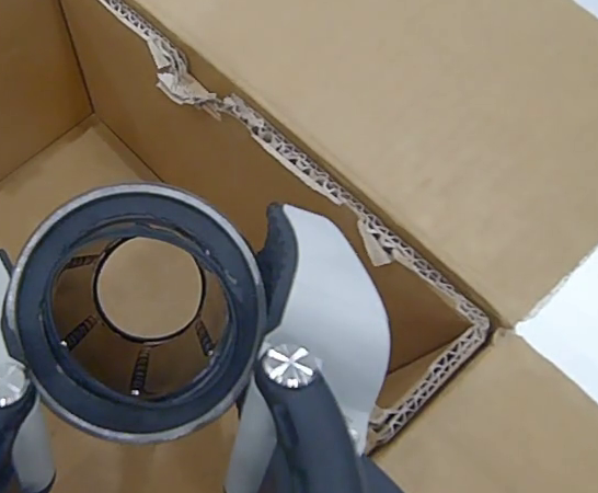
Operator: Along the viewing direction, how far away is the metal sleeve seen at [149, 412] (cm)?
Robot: 9
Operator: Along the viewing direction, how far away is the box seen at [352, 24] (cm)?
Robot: 24
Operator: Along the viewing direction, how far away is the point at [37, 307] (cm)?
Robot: 9
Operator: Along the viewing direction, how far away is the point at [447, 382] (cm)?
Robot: 21
